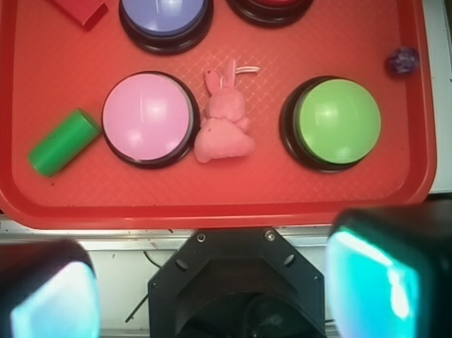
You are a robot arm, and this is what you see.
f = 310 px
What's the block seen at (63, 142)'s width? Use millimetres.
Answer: 28 mm
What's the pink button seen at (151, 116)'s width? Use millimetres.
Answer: 73 mm
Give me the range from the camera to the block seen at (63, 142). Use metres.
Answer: 0.256 m
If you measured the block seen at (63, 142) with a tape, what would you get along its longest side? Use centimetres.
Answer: 6.4 cm
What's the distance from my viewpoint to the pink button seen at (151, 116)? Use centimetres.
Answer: 24.8 cm
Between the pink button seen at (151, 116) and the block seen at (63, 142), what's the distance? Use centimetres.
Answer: 7.8 cm
